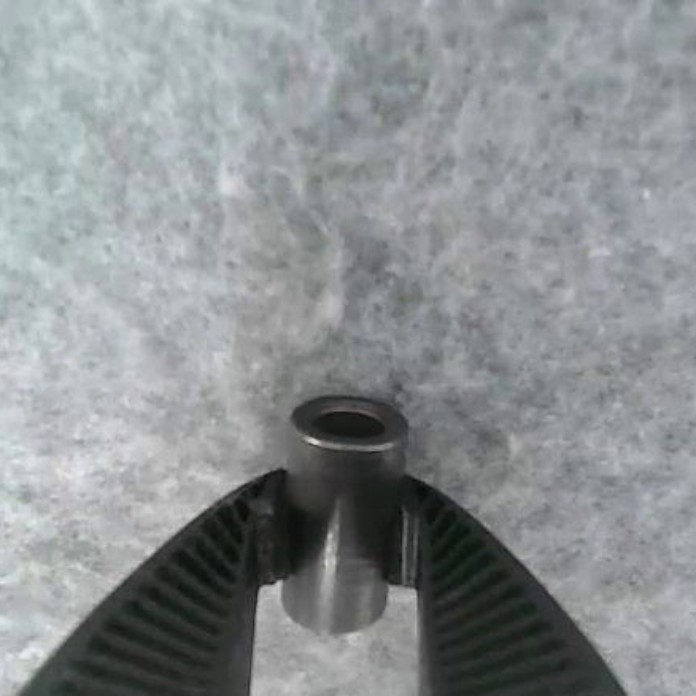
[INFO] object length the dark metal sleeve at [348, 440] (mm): 39
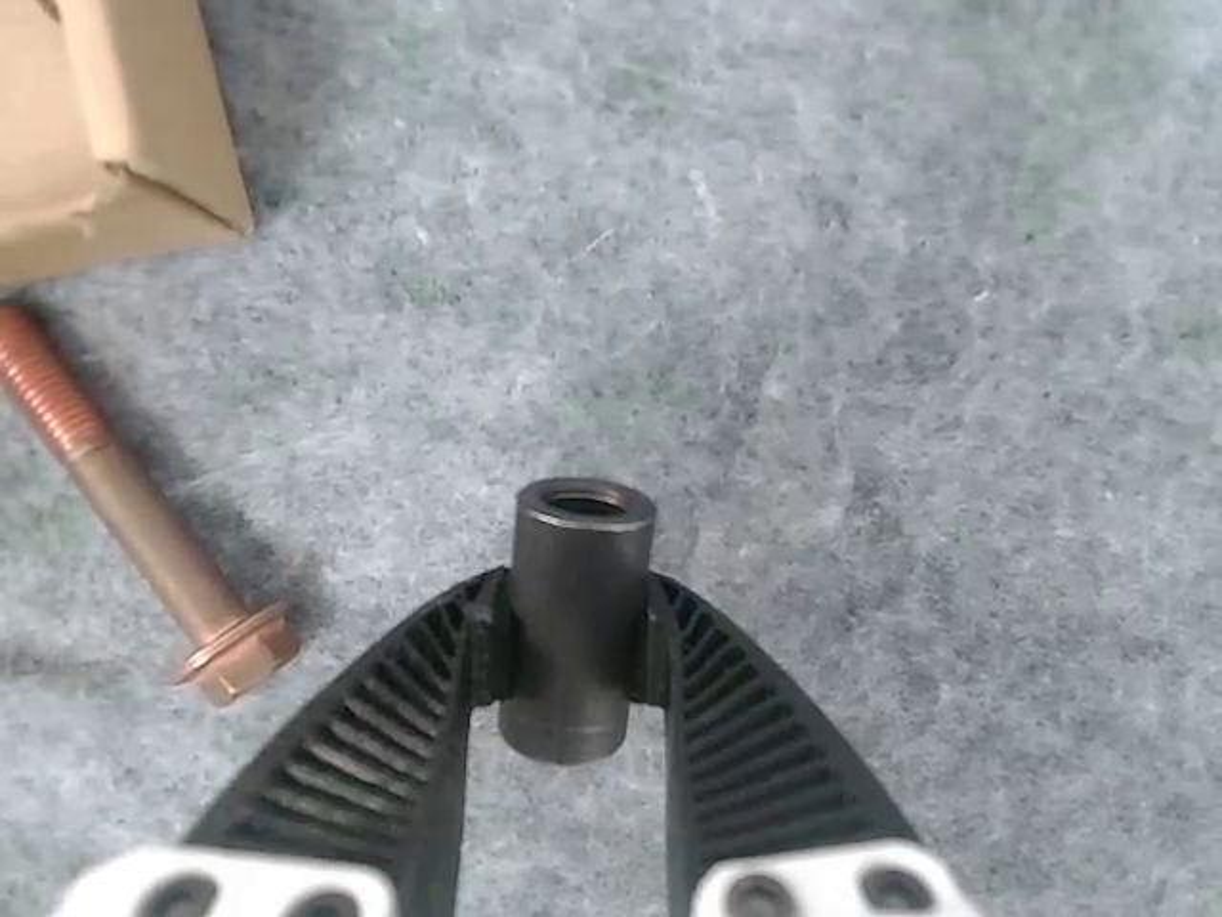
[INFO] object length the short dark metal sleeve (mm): 40
